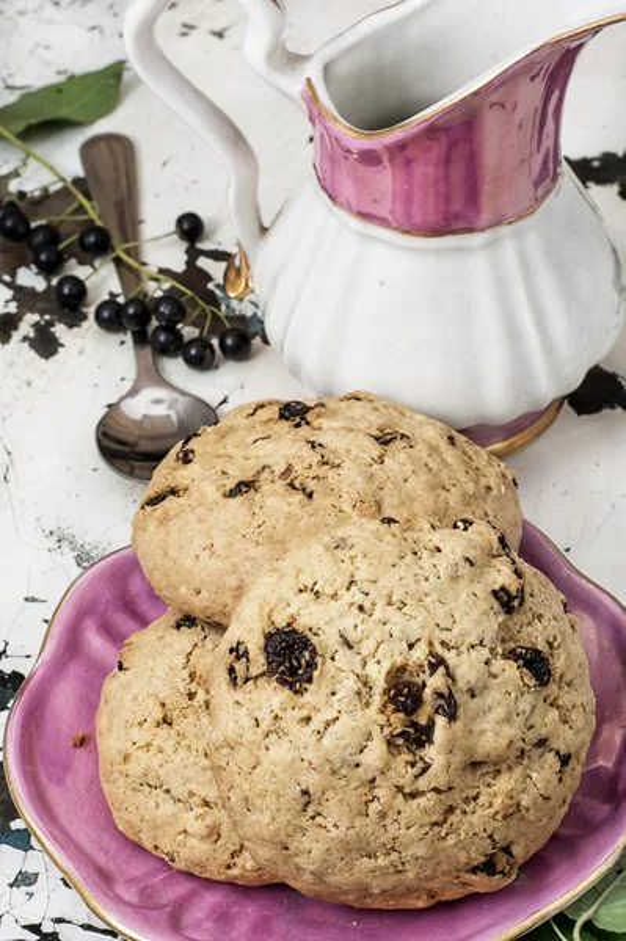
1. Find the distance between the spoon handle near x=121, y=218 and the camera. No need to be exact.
59 centimeters.
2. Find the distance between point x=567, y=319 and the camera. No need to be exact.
49 centimeters.
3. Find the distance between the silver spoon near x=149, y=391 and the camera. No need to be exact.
54 centimeters.
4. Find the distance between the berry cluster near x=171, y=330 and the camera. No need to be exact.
56 centimeters.
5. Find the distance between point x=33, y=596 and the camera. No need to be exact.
51 centimeters.
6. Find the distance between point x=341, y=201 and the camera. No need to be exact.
48 centimeters.
